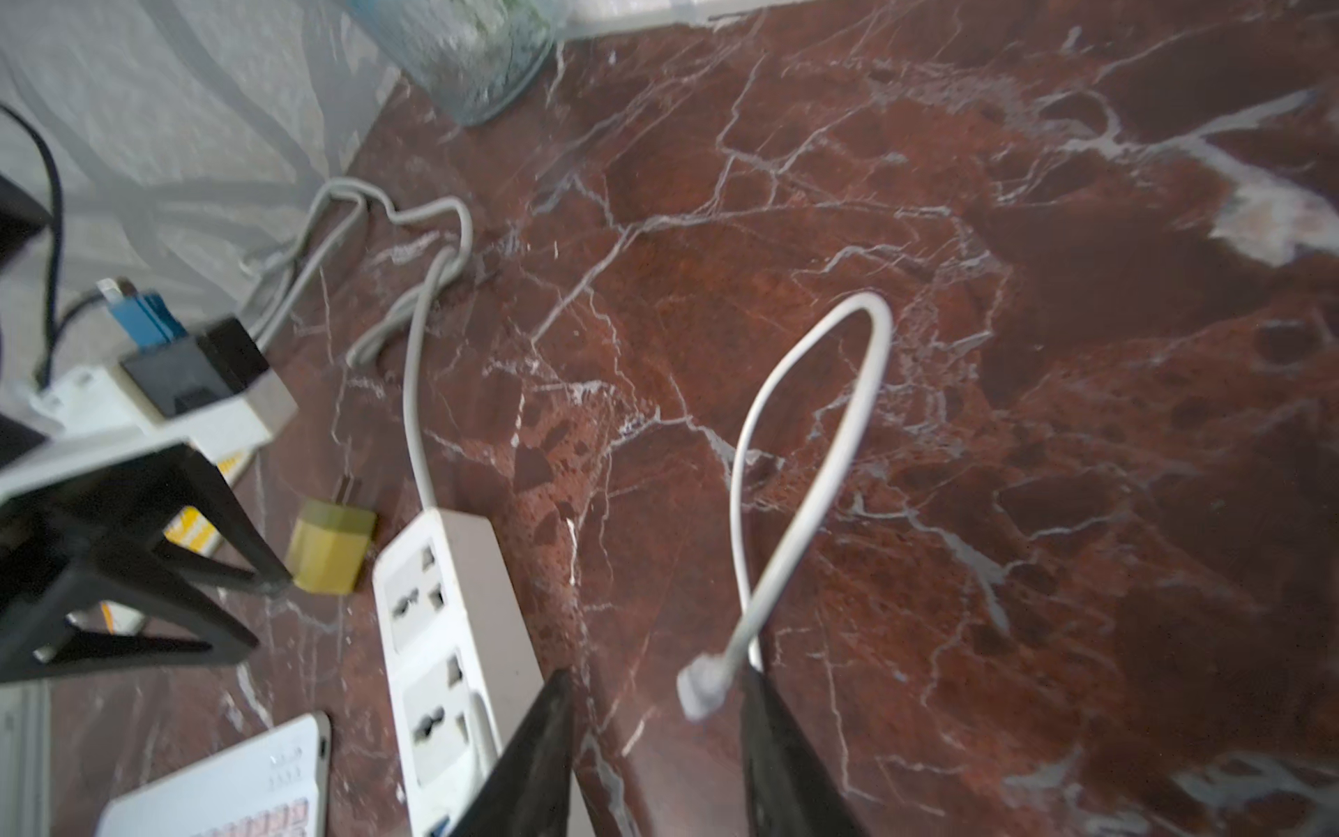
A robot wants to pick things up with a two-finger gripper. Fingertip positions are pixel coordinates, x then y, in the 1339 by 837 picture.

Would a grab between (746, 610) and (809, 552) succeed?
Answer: No

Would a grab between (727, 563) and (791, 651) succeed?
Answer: Yes

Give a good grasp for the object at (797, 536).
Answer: [[732, 524], [852, 608]]

